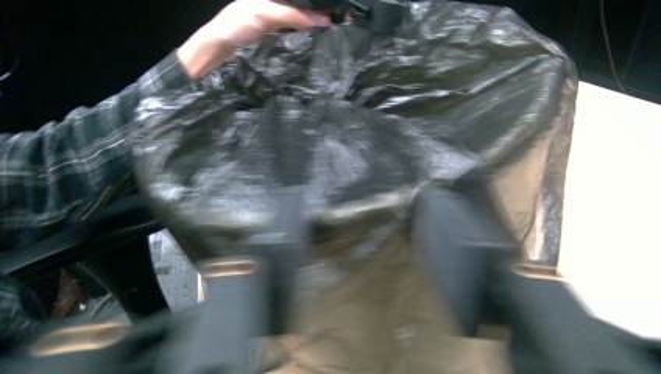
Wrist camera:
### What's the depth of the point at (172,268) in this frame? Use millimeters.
1422

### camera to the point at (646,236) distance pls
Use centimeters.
29.0

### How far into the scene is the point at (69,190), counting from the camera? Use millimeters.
361

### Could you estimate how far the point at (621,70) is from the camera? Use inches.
54.4

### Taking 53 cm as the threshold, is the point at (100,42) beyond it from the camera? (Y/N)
Y

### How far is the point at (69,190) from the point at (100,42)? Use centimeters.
95.8

